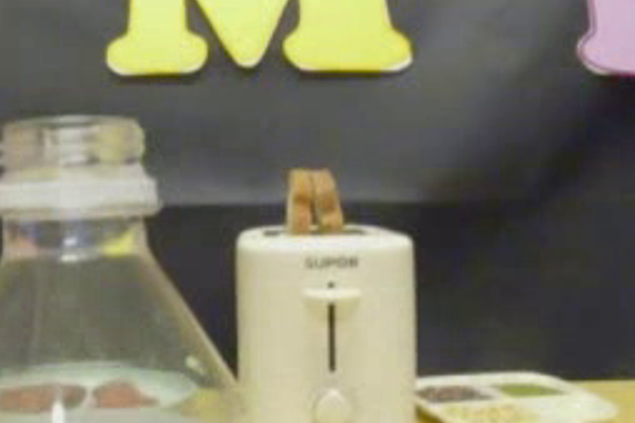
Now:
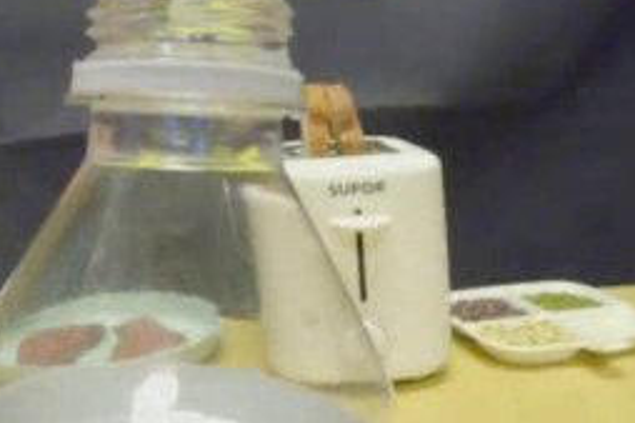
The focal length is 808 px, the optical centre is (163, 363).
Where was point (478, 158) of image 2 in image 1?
[457, 256]
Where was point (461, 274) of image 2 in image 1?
[430, 356]
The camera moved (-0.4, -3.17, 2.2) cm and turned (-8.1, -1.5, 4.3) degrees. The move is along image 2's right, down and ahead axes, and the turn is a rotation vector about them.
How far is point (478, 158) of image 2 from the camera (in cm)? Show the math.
Match in image 1: (457, 256)
Lens distortion: too large to triangulate
Depth ≈ 75.4 cm
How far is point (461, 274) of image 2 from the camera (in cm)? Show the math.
Match in image 1: (430, 356)
Lens distortion: too large to triangulate
Depth ≈ 79.3 cm
